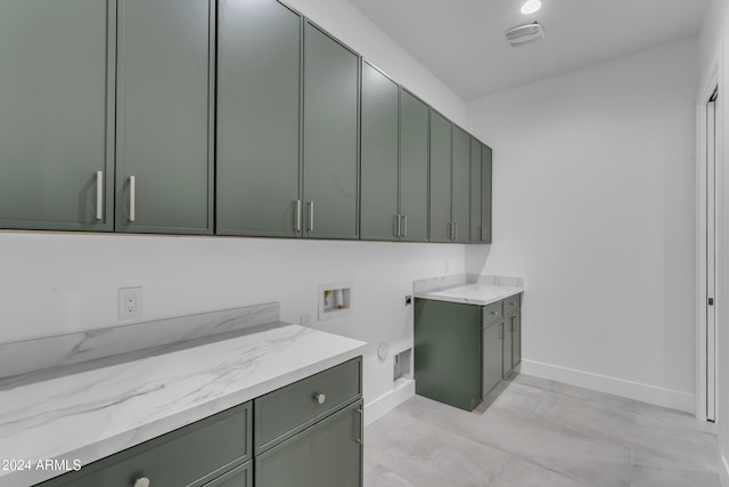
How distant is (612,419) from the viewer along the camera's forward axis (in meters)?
2.55

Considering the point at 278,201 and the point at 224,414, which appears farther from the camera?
the point at 278,201

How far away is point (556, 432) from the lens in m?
2.36

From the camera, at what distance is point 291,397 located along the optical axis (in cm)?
115

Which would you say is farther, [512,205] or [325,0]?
[512,205]

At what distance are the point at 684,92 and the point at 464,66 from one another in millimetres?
1794

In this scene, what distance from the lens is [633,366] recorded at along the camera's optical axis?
9.62 ft

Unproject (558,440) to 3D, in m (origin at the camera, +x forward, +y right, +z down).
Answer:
(2.26, 1.32, 1.34)

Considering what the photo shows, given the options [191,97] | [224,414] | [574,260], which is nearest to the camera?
[224,414]

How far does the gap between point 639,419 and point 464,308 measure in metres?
1.55

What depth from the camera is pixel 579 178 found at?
10.5ft

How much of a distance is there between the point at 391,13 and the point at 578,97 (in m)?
2.05

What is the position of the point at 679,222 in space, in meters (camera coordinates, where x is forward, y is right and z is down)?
(2.74, 2.60, -0.17)

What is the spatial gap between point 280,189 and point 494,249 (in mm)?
2891

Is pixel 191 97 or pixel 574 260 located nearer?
pixel 191 97

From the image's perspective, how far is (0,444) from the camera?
2.31 ft

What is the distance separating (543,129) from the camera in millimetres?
3398

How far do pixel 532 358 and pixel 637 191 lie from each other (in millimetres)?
1855

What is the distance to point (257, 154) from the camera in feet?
4.51

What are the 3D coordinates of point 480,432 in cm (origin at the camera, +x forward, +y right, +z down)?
(236, 82, 134)

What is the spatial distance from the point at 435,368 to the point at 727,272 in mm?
1938

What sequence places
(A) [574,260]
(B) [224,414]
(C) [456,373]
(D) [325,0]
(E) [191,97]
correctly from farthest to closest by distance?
1. (A) [574,260]
2. (C) [456,373]
3. (D) [325,0]
4. (E) [191,97]
5. (B) [224,414]

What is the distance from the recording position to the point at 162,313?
4.62 ft
